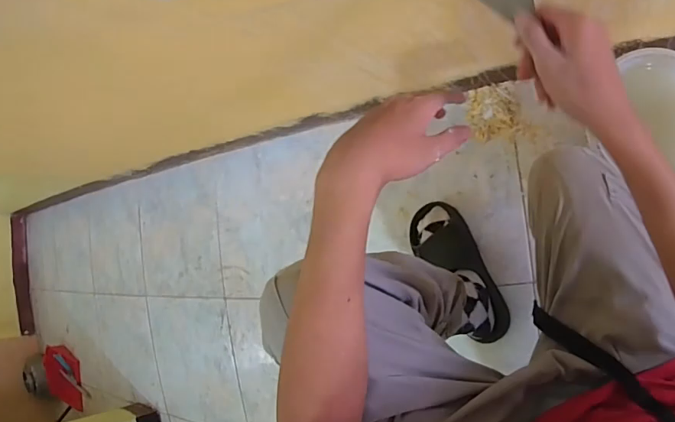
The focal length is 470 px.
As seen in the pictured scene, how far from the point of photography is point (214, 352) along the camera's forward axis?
51.96 inches

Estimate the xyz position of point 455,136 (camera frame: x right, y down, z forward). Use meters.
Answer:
(0.107, -0.068, 0.416)

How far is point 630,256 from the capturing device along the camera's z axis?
1.509 ft

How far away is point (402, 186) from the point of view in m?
0.957

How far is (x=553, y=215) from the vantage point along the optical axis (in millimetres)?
550

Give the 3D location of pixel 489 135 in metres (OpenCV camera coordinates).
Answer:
(0.290, -0.145, 0.860)

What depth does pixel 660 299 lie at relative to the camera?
1.407 feet

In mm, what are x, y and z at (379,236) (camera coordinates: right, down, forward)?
(87, 53, 985)

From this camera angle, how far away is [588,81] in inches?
12.65

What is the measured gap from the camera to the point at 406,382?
0.429 m

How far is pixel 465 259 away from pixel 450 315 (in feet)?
0.693

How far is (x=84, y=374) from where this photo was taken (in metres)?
1.934

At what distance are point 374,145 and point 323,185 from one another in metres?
0.053

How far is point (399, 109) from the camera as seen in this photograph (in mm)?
405

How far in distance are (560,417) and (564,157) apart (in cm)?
33.7

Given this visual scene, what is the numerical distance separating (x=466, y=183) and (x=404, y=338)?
0.495 metres

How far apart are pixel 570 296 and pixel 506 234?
0.339 metres
